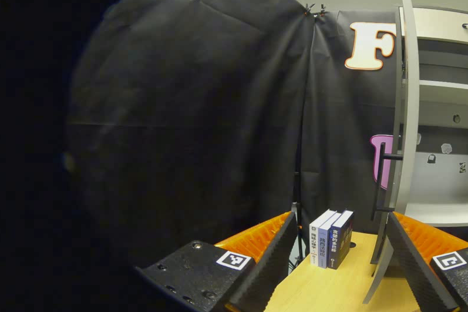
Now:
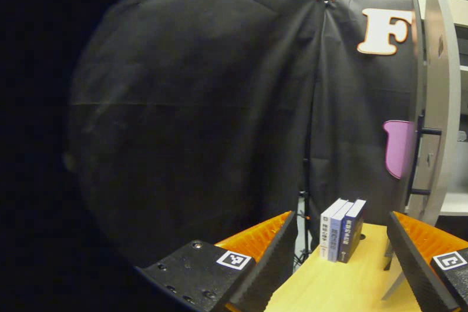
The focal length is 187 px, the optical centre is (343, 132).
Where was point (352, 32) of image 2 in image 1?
[340, 47]
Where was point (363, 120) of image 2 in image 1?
[351, 135]
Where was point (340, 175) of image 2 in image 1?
[330, 187]
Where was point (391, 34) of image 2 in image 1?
[377, 49]
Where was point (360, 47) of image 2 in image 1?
[348, 63]
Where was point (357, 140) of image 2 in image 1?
[346, 153]
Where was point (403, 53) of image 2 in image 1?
[389, 67]
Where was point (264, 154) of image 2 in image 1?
[256, 168]
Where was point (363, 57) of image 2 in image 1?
[350, 73]
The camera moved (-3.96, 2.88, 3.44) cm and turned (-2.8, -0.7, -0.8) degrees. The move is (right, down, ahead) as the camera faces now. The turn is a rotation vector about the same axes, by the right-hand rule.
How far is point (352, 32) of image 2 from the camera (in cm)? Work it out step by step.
Match in image 1: (340, 47)
Lens distortion: too large to triangulate
Estimated depth ~ 78.8 cm
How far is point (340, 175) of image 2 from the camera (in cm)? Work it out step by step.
Match in image 1: (330, 187)
Lens distortion: too large to triangulate
Estimated depth ~ 85.2 cm
